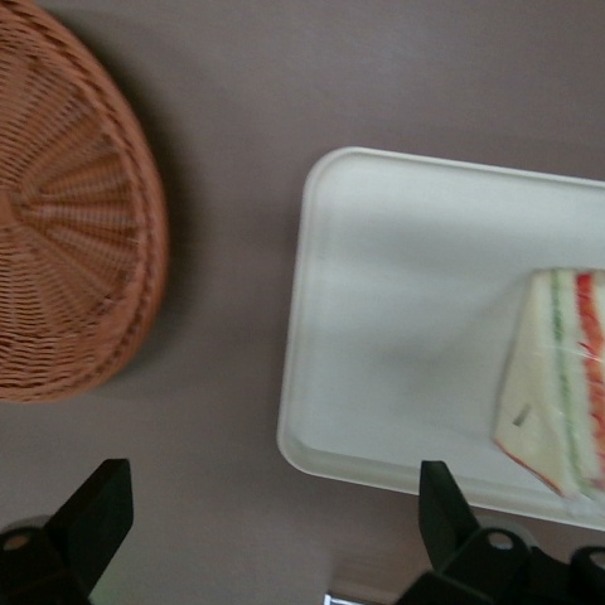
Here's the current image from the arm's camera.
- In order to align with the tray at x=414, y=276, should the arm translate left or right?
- Right
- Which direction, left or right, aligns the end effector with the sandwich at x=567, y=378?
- Right
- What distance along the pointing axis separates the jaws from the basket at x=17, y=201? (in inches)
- 8.7 inches
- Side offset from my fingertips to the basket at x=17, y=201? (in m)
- Left by 0.210 meters
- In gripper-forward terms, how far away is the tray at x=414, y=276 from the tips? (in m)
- 0.200 meters
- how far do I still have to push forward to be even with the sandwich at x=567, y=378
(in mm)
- 133 millimeters
